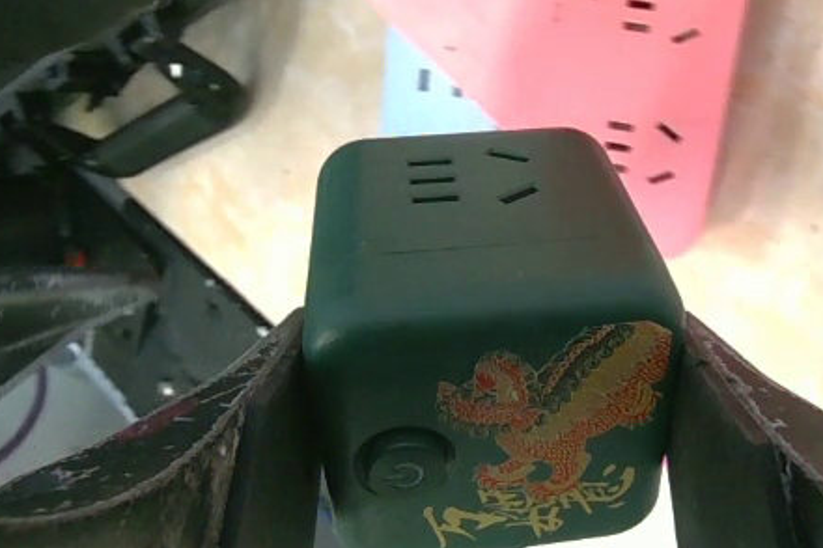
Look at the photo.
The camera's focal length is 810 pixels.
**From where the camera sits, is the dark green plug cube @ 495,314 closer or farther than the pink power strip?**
Closer.

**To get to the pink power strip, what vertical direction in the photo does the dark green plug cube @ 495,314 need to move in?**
Up.

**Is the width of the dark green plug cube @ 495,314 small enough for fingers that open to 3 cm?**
No.

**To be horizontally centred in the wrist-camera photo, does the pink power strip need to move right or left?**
Left.

